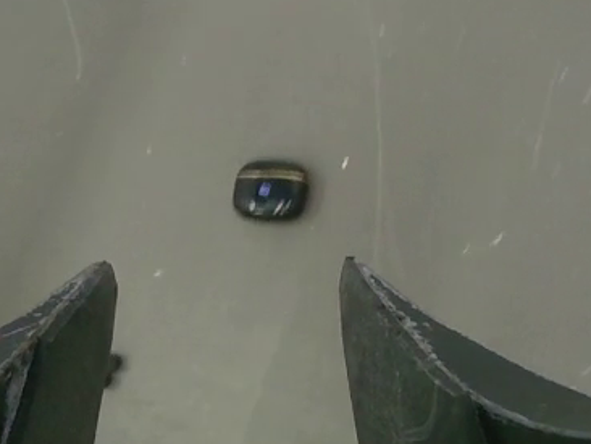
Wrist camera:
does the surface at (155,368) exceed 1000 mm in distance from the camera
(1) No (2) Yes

1

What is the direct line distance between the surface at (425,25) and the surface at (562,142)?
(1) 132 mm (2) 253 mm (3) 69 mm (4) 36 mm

1

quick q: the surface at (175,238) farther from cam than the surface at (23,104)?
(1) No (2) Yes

1

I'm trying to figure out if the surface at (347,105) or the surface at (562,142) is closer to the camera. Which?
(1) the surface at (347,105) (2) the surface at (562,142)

2

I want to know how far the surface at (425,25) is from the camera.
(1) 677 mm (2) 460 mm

2

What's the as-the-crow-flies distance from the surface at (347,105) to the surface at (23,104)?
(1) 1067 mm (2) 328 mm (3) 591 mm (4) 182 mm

2

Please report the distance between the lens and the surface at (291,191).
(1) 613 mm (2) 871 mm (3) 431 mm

3

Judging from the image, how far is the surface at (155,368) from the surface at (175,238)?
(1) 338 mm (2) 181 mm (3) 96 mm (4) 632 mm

3

